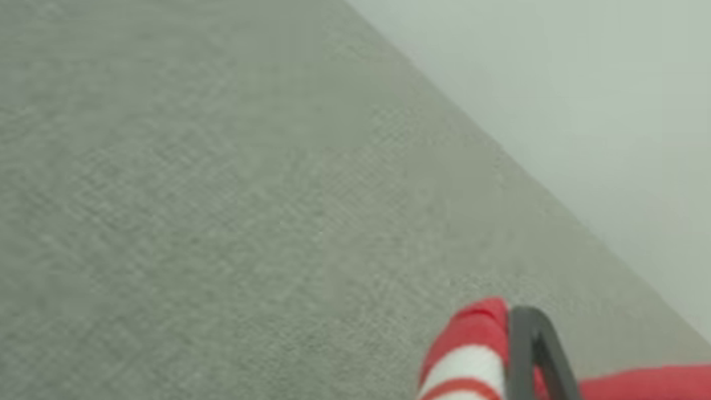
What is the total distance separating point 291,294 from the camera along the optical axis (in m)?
0.20

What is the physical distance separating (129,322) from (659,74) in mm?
436

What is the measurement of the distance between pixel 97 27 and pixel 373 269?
0.12 meters

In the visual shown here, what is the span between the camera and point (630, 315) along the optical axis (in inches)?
12.65

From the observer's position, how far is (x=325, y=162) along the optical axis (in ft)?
0.85

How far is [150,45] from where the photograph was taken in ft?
0.84

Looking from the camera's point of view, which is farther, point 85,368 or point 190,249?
point 190,249

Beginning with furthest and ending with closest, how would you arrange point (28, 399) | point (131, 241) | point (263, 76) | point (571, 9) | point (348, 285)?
point (571, 9) → point (263, 76) → point (348, 285) → point (131, 241) → point (28, 399)

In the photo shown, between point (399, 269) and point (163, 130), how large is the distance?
90 mm

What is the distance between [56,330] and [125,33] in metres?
0.12

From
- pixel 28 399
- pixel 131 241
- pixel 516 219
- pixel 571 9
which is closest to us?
pixel 28 399

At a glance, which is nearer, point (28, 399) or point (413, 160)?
point (28, 399)

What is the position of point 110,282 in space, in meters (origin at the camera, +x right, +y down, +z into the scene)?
(-0.062, 0.022, 0.178)

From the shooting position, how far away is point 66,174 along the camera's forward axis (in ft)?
0.64

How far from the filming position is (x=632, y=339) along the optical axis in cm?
29.9

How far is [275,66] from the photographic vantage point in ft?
0.95

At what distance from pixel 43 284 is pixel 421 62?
0.42 m

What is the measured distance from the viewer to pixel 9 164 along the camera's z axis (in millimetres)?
190

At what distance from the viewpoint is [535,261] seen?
297mm

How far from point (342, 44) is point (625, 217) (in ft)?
1.00

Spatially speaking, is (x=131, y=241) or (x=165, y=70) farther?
(x=165, y=70)

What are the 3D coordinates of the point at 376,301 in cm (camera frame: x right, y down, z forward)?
(0.7, 3.4, 22.0)

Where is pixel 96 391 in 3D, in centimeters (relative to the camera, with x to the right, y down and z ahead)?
(-5.9, 4.5, 15.7)
